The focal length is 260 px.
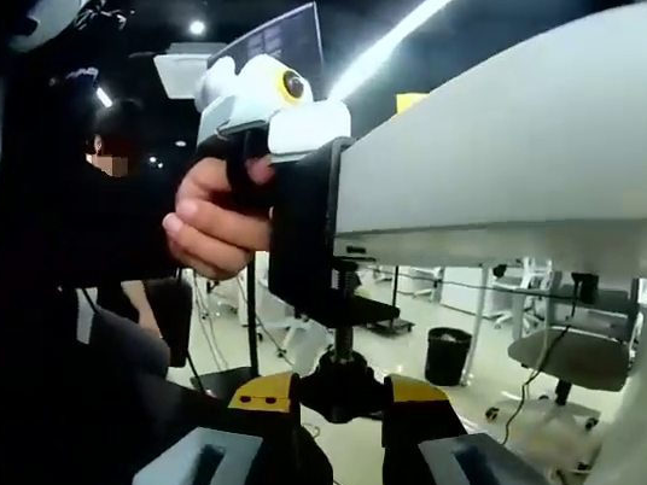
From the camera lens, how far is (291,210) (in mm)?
92

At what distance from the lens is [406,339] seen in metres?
1.854

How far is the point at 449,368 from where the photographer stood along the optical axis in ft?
3.648

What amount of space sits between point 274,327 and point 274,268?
5.851 feet

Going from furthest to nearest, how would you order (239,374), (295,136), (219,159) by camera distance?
1. (239,374)
2. (219,159)
3. (295,136)

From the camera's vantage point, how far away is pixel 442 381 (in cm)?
112.8

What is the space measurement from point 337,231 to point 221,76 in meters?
0.157

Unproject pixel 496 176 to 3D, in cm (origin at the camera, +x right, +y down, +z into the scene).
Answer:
(2.1, -0.8, 2.5)

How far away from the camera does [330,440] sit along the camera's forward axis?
2.403 feet

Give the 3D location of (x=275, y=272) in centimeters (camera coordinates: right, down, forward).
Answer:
(-2.0, 1.2, 10.5)

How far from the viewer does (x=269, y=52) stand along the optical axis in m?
0.777

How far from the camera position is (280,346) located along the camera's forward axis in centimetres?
157.7

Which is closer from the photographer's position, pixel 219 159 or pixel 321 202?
pixel 321 202

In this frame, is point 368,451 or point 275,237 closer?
point 275,237

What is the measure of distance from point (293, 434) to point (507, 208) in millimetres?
78

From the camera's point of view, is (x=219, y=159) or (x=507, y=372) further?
(x=507, y=372)

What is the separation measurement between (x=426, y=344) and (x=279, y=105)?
1.978m

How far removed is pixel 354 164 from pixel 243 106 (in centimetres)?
9.9

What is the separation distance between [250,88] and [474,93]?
0.140 m

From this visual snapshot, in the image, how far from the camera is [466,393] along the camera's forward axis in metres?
0.976

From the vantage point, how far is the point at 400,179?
44mm

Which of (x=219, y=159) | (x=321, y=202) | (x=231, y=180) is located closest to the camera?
(x=321, y=202)

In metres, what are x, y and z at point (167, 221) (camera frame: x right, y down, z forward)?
(-0.092, -0.013, 0.130)
